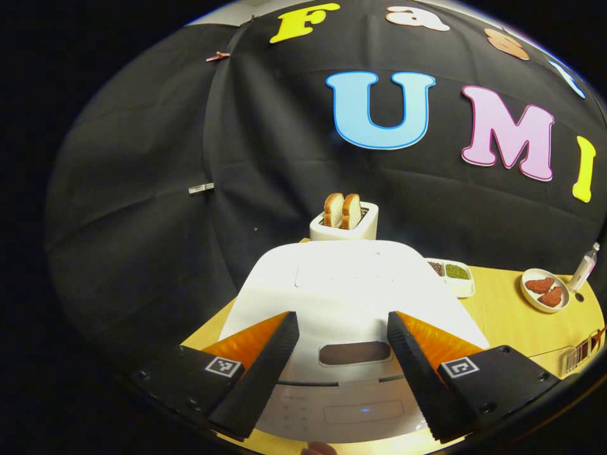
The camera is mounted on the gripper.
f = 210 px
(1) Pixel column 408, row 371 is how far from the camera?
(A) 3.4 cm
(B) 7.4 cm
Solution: (B) 7.4 cm
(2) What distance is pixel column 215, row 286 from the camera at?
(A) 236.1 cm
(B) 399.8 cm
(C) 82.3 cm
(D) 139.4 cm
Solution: (C) 82.3 cm
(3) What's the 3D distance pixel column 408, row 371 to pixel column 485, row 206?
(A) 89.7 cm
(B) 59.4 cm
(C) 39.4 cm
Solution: (B) 59.4 cm
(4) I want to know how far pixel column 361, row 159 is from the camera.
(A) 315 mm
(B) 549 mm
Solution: (B) 549 mm
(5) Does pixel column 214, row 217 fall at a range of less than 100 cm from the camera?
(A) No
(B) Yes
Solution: (B) Yes
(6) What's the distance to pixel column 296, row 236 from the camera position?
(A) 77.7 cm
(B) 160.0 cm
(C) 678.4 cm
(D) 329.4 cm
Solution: (A) 77.7 cm
